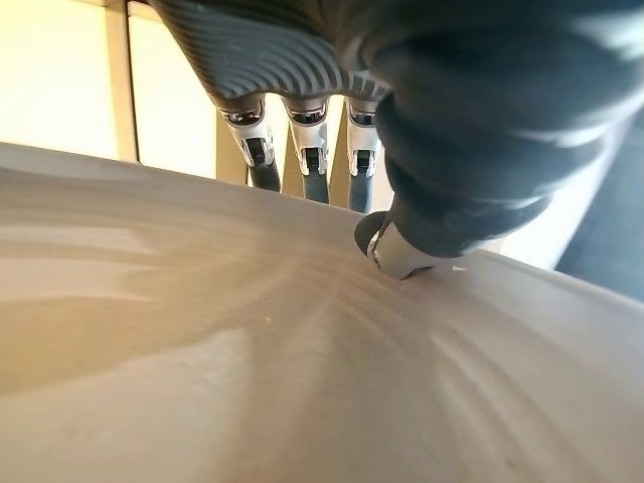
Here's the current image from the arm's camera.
Input: Estimate depth: the surface at (347, 403).
Output: 9.5 cm
Input: Which is closest to the camera between the surface at (467, 178) and the surface at (75, 352)?
Output: The surface at (467, 178)
Input: what's the real distance the surface at (201, 203) to the surface at (467, 178)
Output: 12.0 cm
Input: Find the distance between the surface at (201, 203) and the camera.
Output: 14.6 cm
Input: How far does the camera sit from the surface at (141, 397)?
Output: 8.6 cm
Input: Please report the distance between the lens and the surface at (261, 83).
Output: 8.4 cm
Input: Find the depth of the surface at (537, 400).
Output: 11.2 cm
